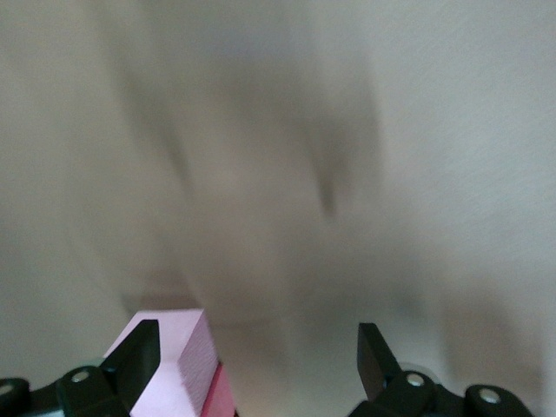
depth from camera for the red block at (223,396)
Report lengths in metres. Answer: 0.295 m
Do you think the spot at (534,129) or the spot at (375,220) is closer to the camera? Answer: the spot at (534,129)
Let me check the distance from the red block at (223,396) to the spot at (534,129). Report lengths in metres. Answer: 0.300 m
